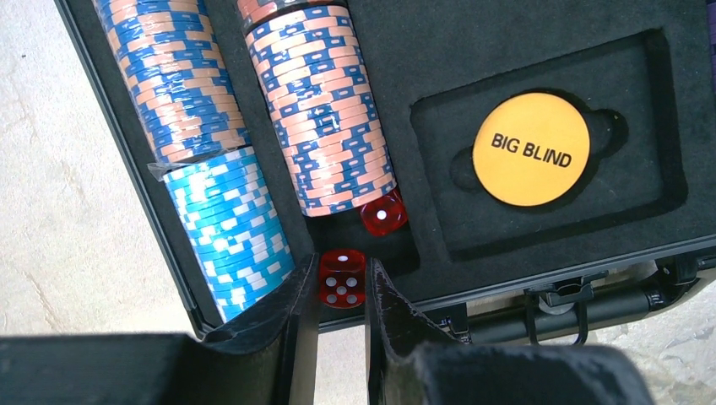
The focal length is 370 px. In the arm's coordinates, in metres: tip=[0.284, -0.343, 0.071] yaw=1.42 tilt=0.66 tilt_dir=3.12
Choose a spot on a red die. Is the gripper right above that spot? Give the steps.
Red die: at (341, 267)
Spot straight below the gripper: (344, 264)
Gap right in the picture: about 0.001 m
Gap up in the picture: about 0.003 m
Picture right, in the arm's axes = (cos(yaw), sin(yaw)) = (cos(1.42), sin(1.42)) = (0.150, 0.989)
Picture up, in the arm's axes = (-sin(yaw), cos(yaw)) = (-0.989, 0.150)
Move = gap right * picture right + gap up * picture up = 0.001 * (0.150, 0.989) + 0.003 * (-0.989, 0.150) = (-0.003, 0.001) m
New position = tip + move = (0.284, -0.343) + (-0.003, 0.001) = (0.281, -0.342) m
Length of the move = sqrt((-0.003)^2 + 0.001^2) = 0.003 m
Lined up (within 0.02 m)? 0.003 < 0.02, so yes
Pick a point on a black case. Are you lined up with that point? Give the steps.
Black case: at (458, 54)
Spot straight below the gripper: (344, 264)
Gap right in the picture: about 0.041 m
Gap up in the picture: about 0.081 m
Picture right, in the arm's axes = (cos(yaw), sin(yaw)) = (cos(1.42), sin(1.42)) = (0.150, 0.989)
Picture up, in the arm's axes = (-sin(yaw), cos(yaw)) = (-0.989, 0.150)
Move = gap right * picture right + gap up * picture up = 0.041 * (0.150, 0.989) + 0.081 * (-0.989, 0.150) = (-0.074, 0.053) m
New position = tip + move = (0.284, -0.343) + (-0.074, 0.053) = (0.210, -0.290) m
Length of the move = sqrt((-0.074)^2 + 0.053^2) = 0.091 m
Lined up (within 0.02 m)? 0.091 >= 0.02, so no
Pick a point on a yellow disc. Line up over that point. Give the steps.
Yellow disc: at (530, 152)
Spot straight below the gripper: (344, 264)
Gap right in the picture: about 0.076 m
Gap up in the picture: about 0.046 m
Picture right, in the arm's axes = (cos(yaw), sin(yaw)) = (cos(1.42), sin(1.42)) = (0.150, 0.989)
Picture up, in the arm's axes = (-sin(yaw), cos(yaw)) = (-0.989, 0.150)
Move = gap right * picture right + gap up * picture up = 0.076 * (0.150, 0.989) + 0.046 * (-0.989, 0.150) = (-0.034, 0.082) m
New position = tip + move = (0.284, -0.343) + (-0.034, 0.082) = (0.250, -0.261) m
Length of the move = sqrt((-0.034)^2 + 0.082^2) = 0.089 m
Lined up already (within 0.02 m)? 0.089 >= 0.02, so no
